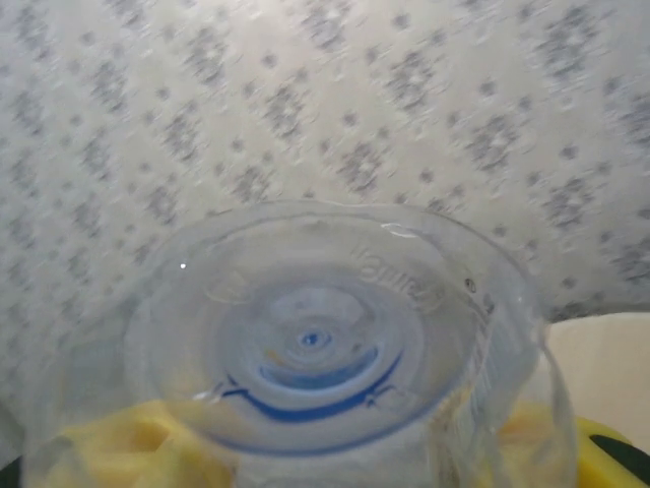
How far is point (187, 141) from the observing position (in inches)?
15.85

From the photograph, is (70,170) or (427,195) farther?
(70,170)

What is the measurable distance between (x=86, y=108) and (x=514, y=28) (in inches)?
16.14

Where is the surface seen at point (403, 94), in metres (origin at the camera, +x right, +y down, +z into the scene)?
(0.065, -0.127, 0.335)

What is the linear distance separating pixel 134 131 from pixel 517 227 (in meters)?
0.39

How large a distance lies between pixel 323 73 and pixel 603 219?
276 mm

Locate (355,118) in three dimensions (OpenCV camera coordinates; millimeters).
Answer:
(26, -112, 353)

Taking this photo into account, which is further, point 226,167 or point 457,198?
point 226,167

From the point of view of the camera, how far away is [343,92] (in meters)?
0.34

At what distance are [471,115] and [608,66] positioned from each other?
10.0 cm

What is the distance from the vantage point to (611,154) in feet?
1.05

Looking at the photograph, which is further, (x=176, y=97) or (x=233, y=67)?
(x=176, y=97)

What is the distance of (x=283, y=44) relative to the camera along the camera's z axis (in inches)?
13.32

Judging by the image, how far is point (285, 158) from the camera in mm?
386

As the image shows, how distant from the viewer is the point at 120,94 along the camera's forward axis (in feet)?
1.30

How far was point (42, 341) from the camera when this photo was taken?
625mm

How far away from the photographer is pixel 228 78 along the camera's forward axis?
36.3 cm
